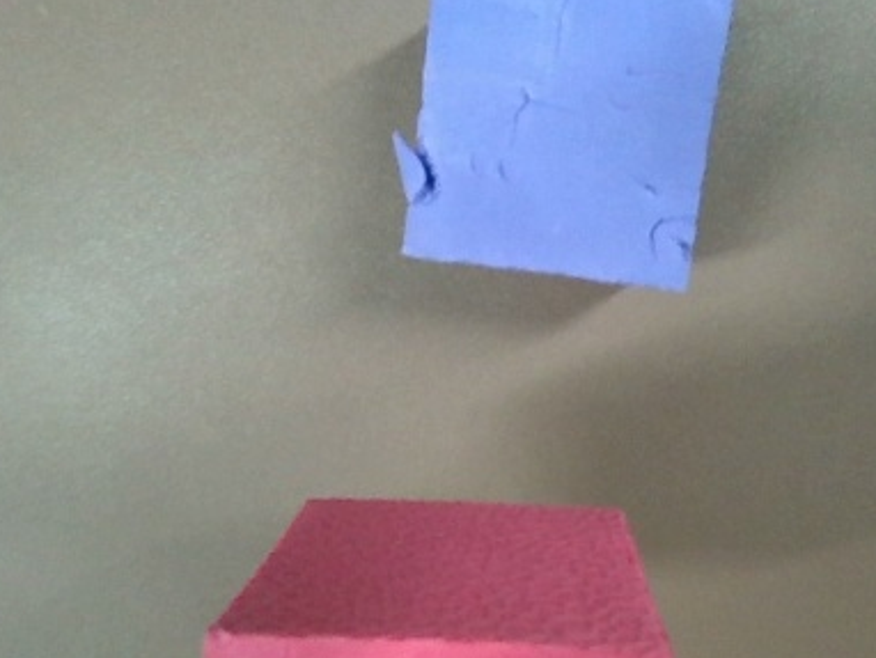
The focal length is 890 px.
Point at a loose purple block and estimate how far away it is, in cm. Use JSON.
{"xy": [567, 108], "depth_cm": 17.7}
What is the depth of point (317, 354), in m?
0.251
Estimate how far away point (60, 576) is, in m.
0.270
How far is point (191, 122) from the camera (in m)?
0.234
